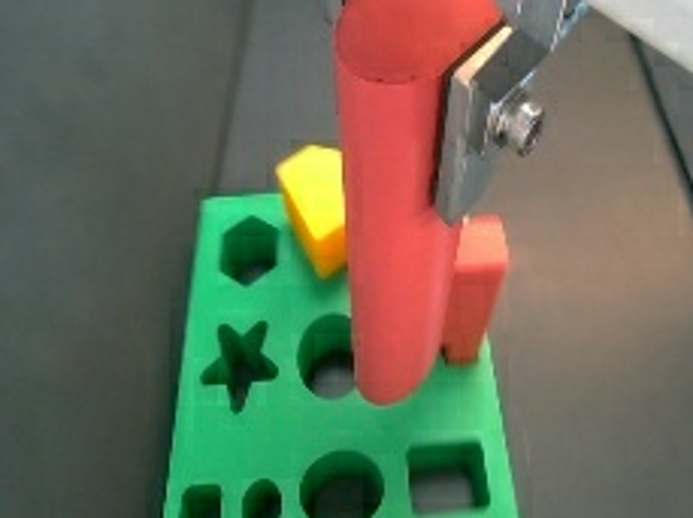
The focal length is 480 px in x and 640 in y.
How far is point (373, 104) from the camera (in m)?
0.122
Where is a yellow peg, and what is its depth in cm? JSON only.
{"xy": [316, 207], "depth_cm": 35.2}
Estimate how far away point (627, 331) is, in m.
0.421
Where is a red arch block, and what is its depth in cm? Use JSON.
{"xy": [476, 289], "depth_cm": 28.5}
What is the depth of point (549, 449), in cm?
37.5
